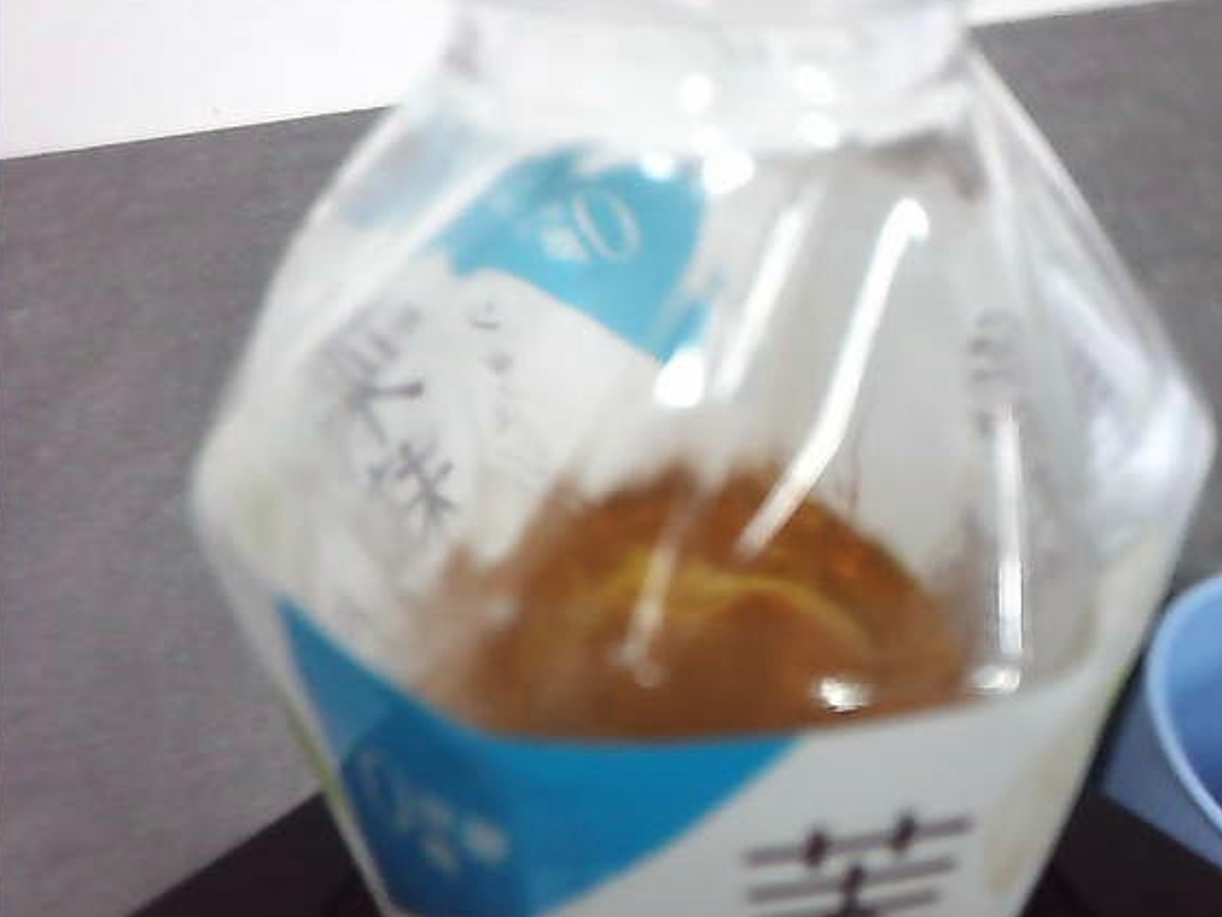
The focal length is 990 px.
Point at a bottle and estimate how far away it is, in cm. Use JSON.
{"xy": [719, 492], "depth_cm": 26.6}
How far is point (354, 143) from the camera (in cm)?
60.6
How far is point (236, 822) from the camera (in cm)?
34.7
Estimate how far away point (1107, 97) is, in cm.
59.3
